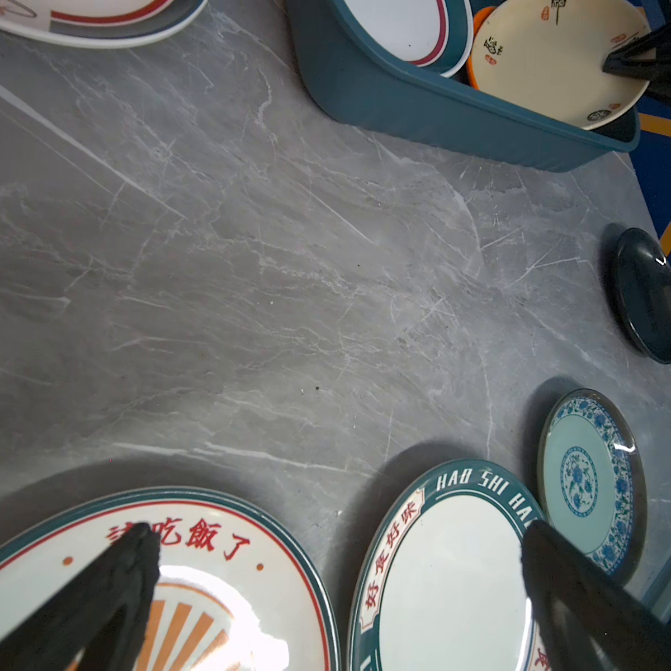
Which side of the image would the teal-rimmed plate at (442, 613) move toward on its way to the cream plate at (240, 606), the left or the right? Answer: Left.
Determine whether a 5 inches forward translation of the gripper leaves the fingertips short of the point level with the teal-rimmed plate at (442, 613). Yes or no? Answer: No.
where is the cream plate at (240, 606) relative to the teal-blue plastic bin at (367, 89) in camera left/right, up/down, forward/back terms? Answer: Left 2.6 inches, down 10.5 inches, back 1.8 inches.
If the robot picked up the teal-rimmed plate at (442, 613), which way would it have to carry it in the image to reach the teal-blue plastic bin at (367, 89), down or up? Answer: Up.
